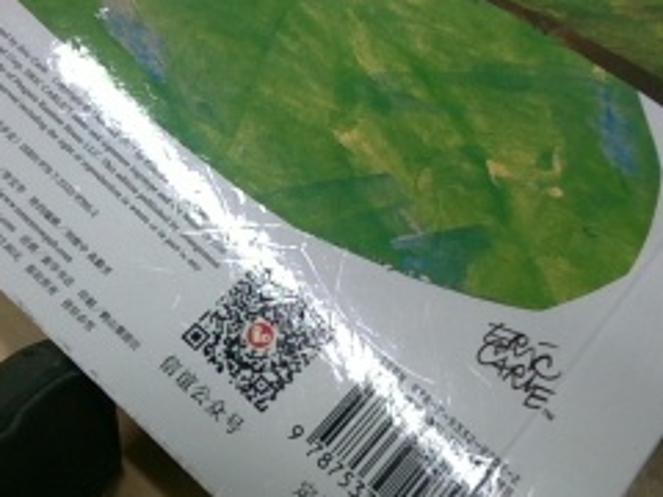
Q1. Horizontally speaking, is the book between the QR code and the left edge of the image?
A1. no

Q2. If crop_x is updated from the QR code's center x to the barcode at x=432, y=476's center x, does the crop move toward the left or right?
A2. right

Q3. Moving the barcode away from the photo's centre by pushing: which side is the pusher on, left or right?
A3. left

